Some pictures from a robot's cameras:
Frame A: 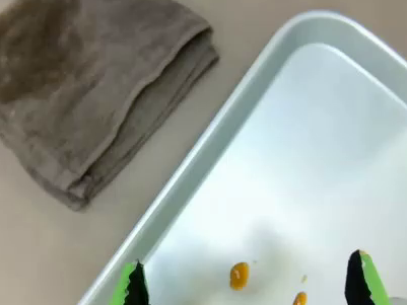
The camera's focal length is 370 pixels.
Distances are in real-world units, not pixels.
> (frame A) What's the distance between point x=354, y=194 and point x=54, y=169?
0.208 m
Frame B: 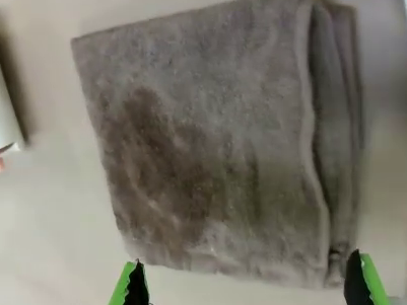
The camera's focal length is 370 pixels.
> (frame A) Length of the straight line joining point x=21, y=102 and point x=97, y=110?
0.057 m
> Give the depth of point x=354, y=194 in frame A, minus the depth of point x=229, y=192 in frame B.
0.051 m
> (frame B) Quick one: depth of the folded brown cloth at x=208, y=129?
0.196 m
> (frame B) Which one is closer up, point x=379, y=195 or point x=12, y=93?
point x=379, y=195
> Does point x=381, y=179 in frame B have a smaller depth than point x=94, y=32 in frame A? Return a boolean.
true
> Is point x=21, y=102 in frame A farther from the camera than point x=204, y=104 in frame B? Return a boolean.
true
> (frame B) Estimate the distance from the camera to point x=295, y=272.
0.195 m
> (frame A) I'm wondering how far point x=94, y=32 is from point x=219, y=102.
0.104 m
